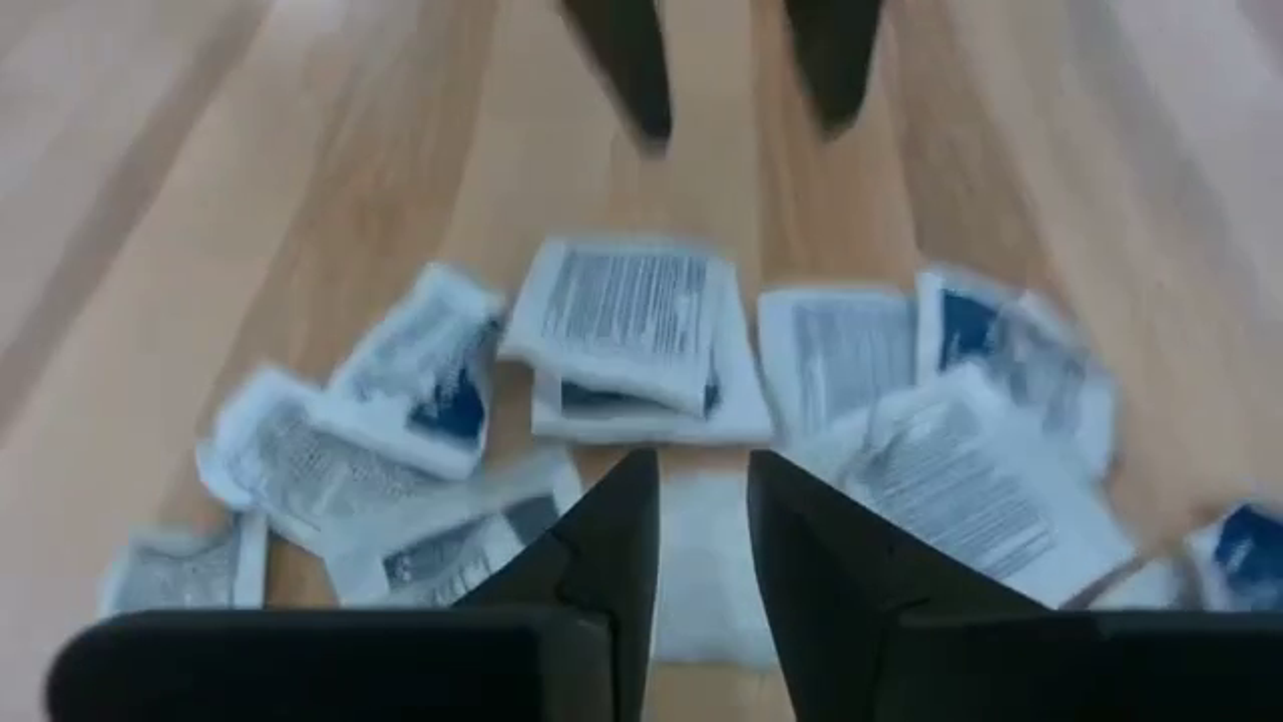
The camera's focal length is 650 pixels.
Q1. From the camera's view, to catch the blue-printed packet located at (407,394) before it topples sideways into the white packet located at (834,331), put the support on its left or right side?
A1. Right.

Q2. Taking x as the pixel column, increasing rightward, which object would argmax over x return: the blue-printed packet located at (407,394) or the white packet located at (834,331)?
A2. The white packet.

